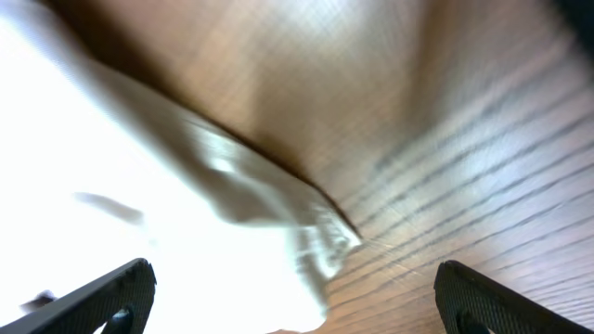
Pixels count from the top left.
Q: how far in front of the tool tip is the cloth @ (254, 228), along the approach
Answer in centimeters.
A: I'd say 5.3 cm.
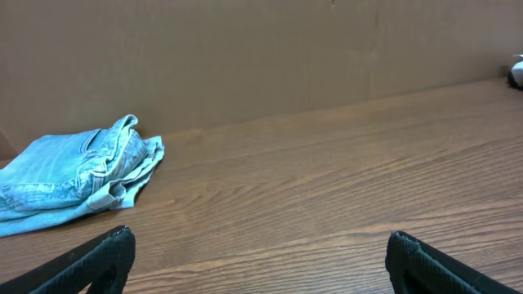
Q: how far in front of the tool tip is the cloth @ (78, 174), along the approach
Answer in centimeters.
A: I'd say 27.9 cm.
